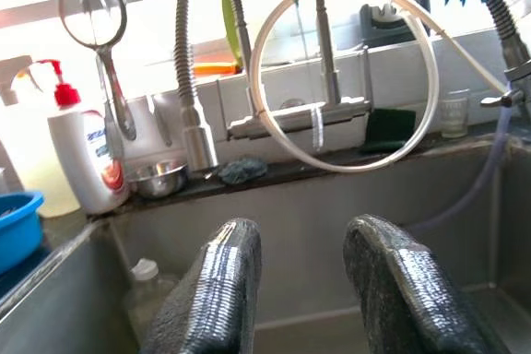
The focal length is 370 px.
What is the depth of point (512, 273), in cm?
49.7
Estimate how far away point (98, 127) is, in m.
0.471
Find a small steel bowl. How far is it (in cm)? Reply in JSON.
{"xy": [156, 181], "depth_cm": 48.1}
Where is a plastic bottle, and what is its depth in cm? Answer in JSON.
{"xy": [77, 130], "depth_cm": 43.9}
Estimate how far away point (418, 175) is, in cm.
48.4
